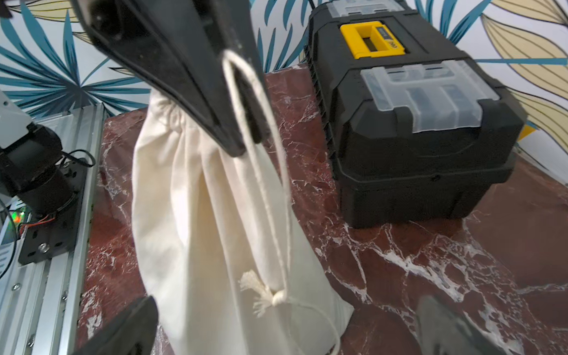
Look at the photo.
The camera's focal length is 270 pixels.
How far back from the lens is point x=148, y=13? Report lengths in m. 0.070
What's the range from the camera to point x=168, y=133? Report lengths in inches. 4.5
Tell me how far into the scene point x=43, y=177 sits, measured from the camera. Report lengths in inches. 16.3
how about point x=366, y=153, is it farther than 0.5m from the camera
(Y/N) N
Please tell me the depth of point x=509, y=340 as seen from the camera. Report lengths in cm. 31.0
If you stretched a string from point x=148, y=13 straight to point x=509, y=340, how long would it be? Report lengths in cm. 42.1
